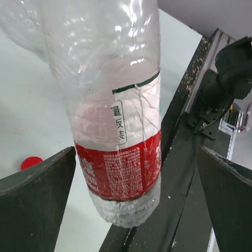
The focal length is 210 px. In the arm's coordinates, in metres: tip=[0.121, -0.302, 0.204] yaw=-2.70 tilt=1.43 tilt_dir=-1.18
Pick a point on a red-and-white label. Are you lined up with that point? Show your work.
Red-and-white label: pixel (118, 168)
Going straight down, the gripper lands at: (136, 152)
Gap right in the image ≈ -0.016 m
Gap up in the image ≈ -0.019 m
Image right, in the arm's axes = (cos(yaw), sin(yaw)) = (cos(-2.70), sin(-2.70)) = (-0.904, -0.427)
Image up, in the arm's axes = (-sin(yaw), cos(yaw)) = (0.427, -0.904)
Move = gap right × image right + gap up × image up = -0.016 × (-0.904, -0.427) + (-0.019) × (0.427, -0.904) = (0.006, 0.024) m
New position = tip + move = (0.121, -0.302) + (0.006, 0.024) = (0.127, -0.278) m
Length of the move = √(0.006² + 0.024²) = 0.025 m
Lined up (within 0.02 m)? 0.025 ≥ 0.02, so no
